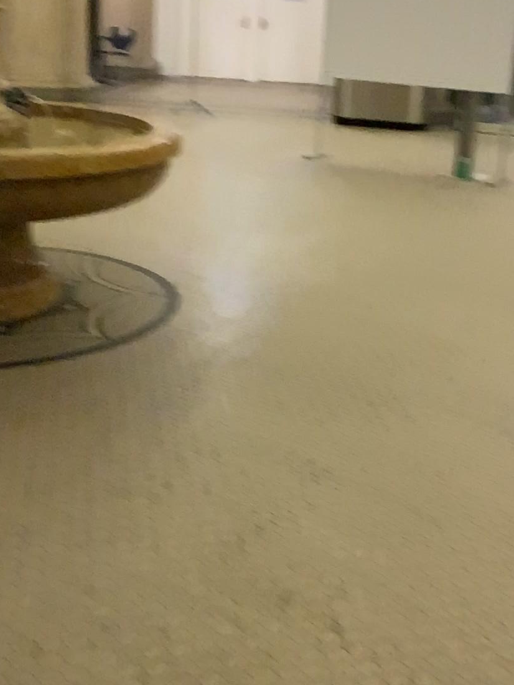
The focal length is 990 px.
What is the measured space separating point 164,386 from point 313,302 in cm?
123

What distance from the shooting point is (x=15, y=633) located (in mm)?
2230

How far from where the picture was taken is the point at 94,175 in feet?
12.4

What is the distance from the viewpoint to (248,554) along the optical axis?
258cm

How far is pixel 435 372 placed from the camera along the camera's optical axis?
154 inches

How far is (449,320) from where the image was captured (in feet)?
14.9

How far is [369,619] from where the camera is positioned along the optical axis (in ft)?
7.64

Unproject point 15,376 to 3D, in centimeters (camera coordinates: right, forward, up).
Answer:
(-89, 371, -13)

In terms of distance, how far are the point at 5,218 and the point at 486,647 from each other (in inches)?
94.2

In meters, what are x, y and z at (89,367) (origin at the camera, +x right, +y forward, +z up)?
(-0.64, 3.84, -0.09)

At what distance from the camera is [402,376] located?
3.85m

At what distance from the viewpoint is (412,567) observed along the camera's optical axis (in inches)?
100

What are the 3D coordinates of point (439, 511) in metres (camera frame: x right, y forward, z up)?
(0.52, 2.83, -0.48)

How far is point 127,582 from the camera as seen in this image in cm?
243
